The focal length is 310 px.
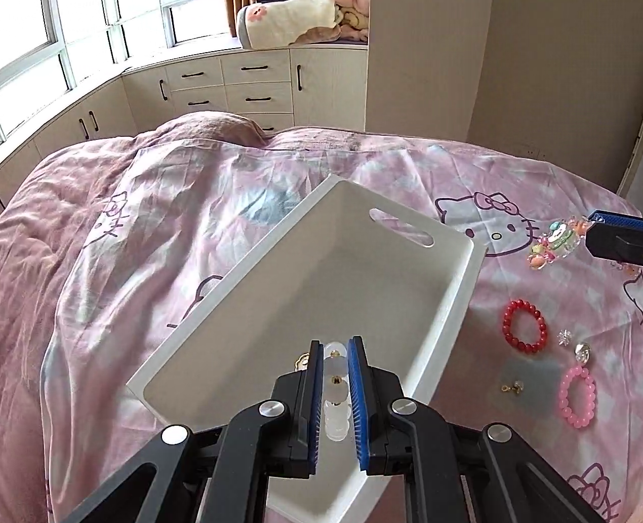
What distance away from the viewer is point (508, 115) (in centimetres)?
92.5

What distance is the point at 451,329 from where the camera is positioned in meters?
0.225

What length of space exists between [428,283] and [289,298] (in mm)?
162

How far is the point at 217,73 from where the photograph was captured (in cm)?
129.4

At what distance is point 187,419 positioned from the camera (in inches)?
9.68

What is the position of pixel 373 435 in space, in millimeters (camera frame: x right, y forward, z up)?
(13, 72, -45)

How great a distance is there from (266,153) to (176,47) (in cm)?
186.7

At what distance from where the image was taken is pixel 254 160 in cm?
50.5

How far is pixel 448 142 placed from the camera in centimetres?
57.6

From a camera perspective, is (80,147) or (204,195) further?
(80,147)

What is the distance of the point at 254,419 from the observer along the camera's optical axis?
74 millimetres

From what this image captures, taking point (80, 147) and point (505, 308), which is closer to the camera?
point (505, 308)

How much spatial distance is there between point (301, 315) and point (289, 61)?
130.4 centimetres

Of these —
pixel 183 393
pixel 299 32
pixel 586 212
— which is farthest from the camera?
pixel 299 32

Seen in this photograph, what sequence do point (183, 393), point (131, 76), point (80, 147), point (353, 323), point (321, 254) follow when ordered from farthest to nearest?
point (131, 76) → point (80, 147) → point (321, 254) → point (353, 323) → point (183, 393)

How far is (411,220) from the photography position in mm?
318

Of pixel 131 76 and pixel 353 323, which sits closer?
pixel 353 323

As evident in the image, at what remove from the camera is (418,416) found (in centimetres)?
7.2

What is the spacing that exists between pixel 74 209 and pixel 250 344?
51.6 cm

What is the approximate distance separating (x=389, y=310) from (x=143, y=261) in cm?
31.3

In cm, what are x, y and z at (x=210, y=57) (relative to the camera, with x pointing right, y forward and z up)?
(-55.3, 122.5, 101.0)

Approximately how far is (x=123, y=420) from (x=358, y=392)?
28.3 centimetres

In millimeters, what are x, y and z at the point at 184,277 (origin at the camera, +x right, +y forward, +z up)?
(-167, 354, -19)
